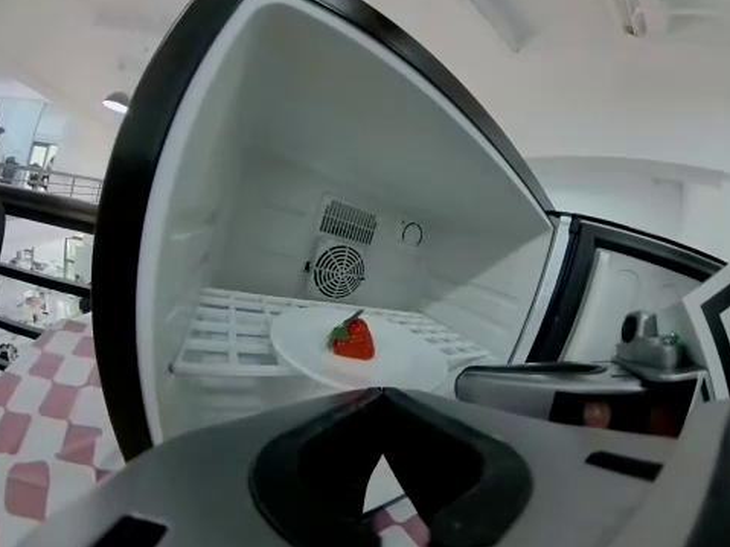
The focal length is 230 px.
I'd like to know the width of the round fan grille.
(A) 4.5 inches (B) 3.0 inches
B
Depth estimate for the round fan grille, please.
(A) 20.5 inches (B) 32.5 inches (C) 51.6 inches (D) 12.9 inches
D
